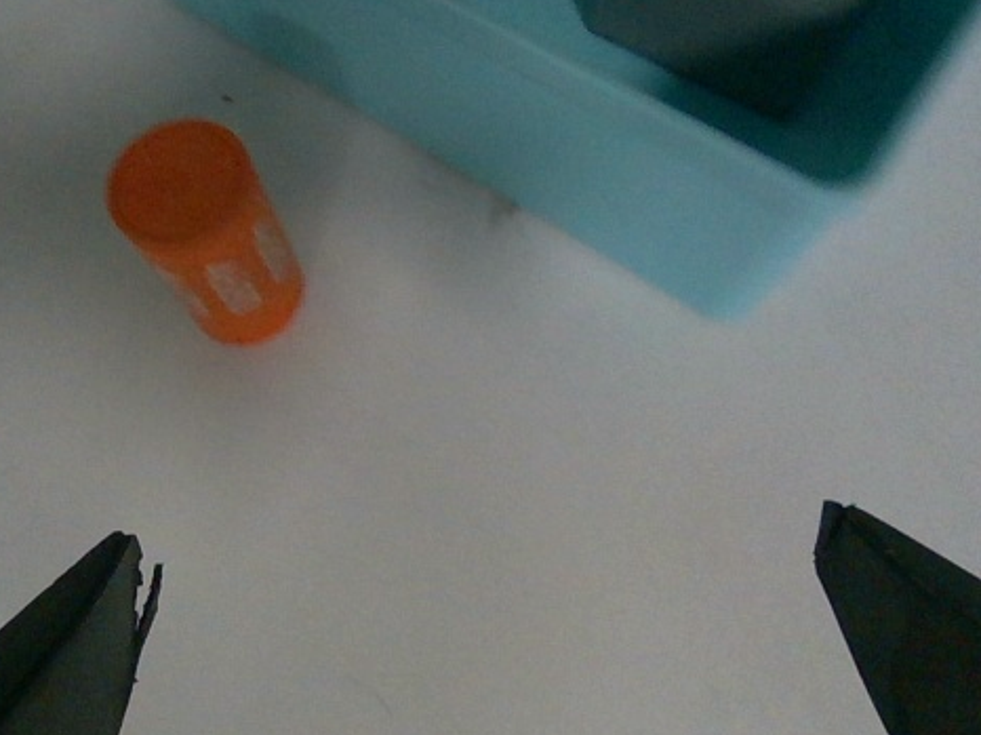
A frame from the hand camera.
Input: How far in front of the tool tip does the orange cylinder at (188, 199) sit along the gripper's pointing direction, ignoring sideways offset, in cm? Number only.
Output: 15.9
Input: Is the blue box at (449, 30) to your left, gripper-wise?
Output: No
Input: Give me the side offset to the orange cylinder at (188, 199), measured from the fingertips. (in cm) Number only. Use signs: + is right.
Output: -6.4
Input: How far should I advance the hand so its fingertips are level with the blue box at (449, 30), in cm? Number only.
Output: 18.1
